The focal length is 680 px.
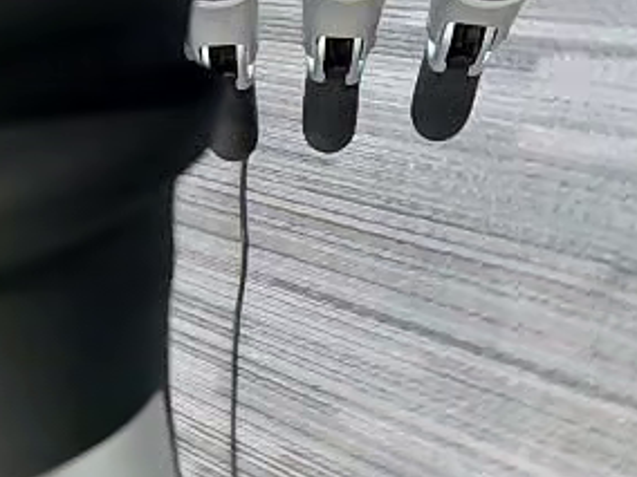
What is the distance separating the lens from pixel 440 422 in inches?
24.04

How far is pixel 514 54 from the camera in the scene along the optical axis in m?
0.583

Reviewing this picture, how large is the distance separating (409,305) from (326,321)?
0.293ft

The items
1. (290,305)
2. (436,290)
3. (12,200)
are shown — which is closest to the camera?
(12,200)

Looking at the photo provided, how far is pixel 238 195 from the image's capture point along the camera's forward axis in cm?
72.9

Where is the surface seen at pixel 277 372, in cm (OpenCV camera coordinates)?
(-4.3, 13.9, 69.8)

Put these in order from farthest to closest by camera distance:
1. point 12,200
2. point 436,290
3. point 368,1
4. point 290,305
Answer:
point 290,305, point 436,290, point 368,1, point 12,200

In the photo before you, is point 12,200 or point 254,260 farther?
point 254,260

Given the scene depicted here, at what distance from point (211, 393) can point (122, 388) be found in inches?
27.52

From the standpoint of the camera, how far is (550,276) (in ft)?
1.866

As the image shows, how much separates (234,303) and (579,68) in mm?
410

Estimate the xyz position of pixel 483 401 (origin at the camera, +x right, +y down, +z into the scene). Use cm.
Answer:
(14.1, 14.0, 59.3)

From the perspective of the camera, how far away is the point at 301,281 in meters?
0.688

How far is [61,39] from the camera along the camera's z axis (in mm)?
48

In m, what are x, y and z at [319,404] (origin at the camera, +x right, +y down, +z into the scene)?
(0.001, 0.163, 0.672)

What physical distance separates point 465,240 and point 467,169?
0.064 m

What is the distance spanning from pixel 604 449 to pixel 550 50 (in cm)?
32.6

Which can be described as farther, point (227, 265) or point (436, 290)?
point (227, 265)

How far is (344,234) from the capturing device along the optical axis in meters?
0.665

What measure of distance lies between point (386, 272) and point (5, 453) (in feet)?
1.940

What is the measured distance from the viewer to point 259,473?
0.703 meters

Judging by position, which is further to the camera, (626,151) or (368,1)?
(626,151)

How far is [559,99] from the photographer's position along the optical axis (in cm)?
56.5
